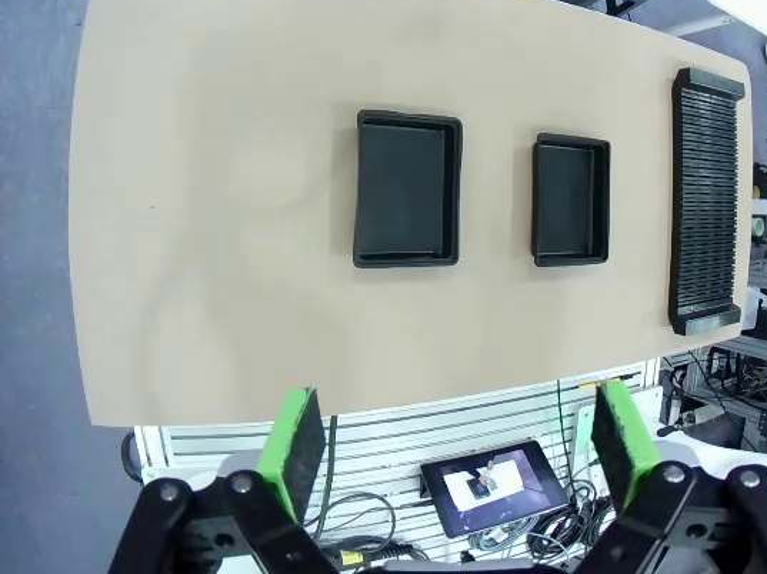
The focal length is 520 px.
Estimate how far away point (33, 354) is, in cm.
109.8
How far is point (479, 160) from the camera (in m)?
0.70
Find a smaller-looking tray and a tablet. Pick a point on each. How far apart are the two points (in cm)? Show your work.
Smaller-looking tray: at (569, 163), depth ≈ 76.2 cm
Tablet: at (480, 491), depth ≈ 82.8 cm
Difference in the image plane ≈ 57.2 cm
Depth difference = 82.8 - 76.2 = 6.6 cm
Straight-line distance = √(difference in the image plane² + depth difference²) = √(57.2² + 6.6²) = 57.6 cm
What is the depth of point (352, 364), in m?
0.65
